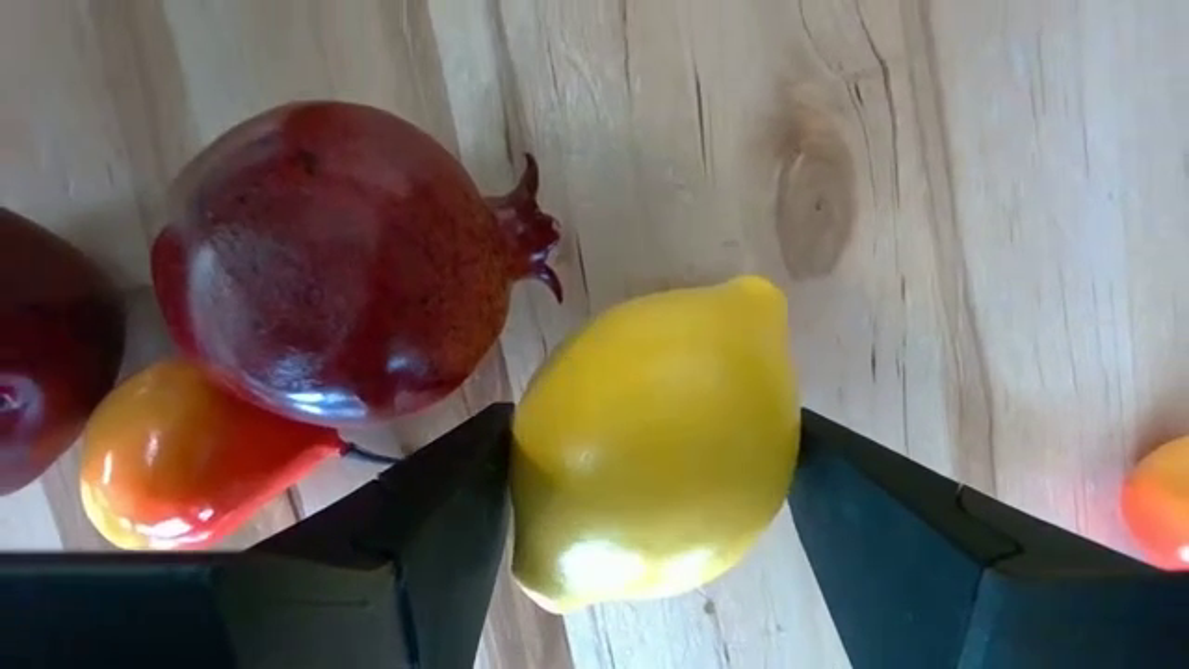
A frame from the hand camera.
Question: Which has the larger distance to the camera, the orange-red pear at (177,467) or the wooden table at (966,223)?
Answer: the wooden table

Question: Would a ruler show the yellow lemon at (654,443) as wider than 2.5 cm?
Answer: yes

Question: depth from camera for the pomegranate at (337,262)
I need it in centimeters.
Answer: approximately 7.1 cm

